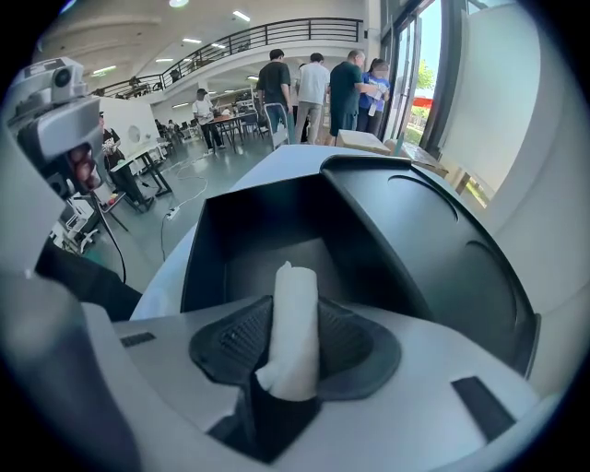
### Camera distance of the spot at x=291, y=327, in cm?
8.5 cm

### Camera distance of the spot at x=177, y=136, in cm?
286.5 cm

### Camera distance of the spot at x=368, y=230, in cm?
9.1 cm

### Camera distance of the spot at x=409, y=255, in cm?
7.3 cm

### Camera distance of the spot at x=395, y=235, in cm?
8.5 cm

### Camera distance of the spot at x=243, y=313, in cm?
7.0 cm

